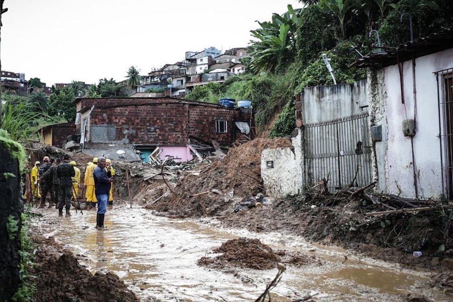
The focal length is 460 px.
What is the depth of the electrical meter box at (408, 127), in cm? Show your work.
Edges: (408, 118), (408, 136)
Physical span ~ 34.7 cm
Apparent span = 136 - 118 = 18 px
Distance from the camera = focal length * physical span / apparent span = 460 * 34.7 / 18 = 886.8 cm
